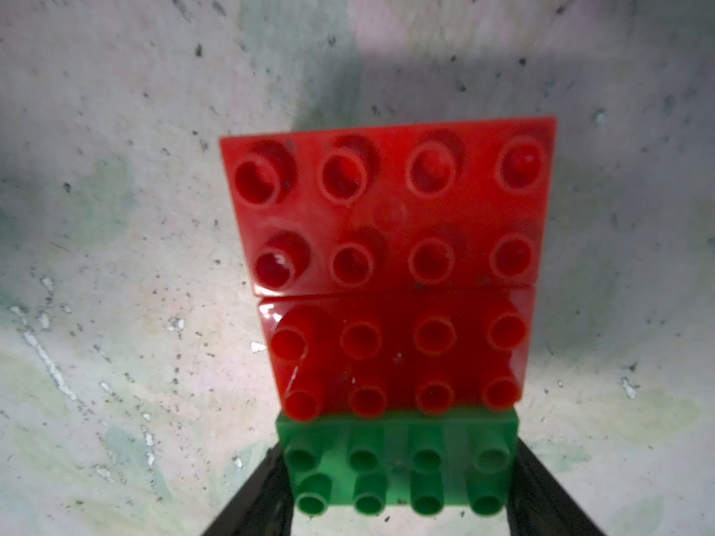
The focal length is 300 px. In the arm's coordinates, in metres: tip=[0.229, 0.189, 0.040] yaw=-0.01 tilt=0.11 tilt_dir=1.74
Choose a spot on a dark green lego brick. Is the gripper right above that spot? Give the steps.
Dark green lego brick: at (418, 460)
Going straight down, the gripper lands at: (393, 449)
Error right in the picture ≈ 0.007 m
Error up in the picture ≈ 0.013 m, ignoring height (the point only appears below the landing spot because of the viewpoint)
Picture right, in the arm's axes = (cos(yaw), sin(yaw)) = (cos(-0.01), sin(-0.01)) = (1.000, -0.010)
Picture up, in the arm's axes = (-sin(yaw), cos(yaw)) = (0.010, 1.000)
Move = error right × picture right + error up × picture up = 0.007 × (1.000, -0.010) + 0.013 × (0.010, 1.000) = (0.007, 0.013) m
Goal = tip + move = (0.229, 0.189) + (0.007, 0.013) = (0.236, 0.202) m
Distance to move = √(0.007² + 0.013²) = 0.015 m
Lined up (within 0.02 m)? 0.015 < 0.02, so yes
